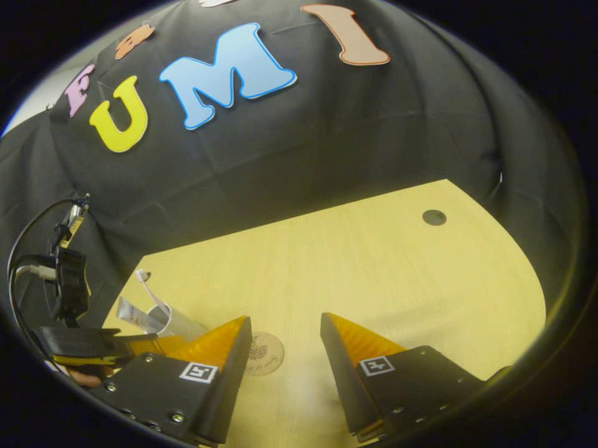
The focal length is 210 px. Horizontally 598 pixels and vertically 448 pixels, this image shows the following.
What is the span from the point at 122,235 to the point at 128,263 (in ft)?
0.98

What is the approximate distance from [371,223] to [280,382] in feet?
1.27

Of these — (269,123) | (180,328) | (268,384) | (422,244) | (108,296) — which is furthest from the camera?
(108,296)

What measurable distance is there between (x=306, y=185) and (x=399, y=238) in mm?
300

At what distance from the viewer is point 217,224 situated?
2.331 feet

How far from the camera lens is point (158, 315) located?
256mm

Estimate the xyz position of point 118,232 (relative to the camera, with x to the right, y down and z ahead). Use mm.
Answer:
(-1010, 22, 824)

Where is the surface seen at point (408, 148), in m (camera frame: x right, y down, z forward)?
(0.298, -0.234, 0.462)

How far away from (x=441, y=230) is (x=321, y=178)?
0.34m

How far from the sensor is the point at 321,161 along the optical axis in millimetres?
516

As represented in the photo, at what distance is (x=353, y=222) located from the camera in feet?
1.53

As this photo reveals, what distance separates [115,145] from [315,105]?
77.4 centimetres

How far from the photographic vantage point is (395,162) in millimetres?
491

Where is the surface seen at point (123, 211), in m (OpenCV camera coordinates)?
(-0.842, -0.100, 0.726)

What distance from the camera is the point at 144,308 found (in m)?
0.40

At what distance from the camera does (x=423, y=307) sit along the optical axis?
238 mm

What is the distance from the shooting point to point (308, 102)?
0.42m

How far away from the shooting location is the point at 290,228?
53.1cm

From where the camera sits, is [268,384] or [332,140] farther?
[332,140]

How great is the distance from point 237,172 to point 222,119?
186 mm

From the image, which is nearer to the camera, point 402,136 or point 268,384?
point 268,384

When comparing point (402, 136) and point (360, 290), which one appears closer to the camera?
point (360, 290)

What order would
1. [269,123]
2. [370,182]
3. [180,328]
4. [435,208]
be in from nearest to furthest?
[180,328] < [435,208] < [269,123] < [370,182]
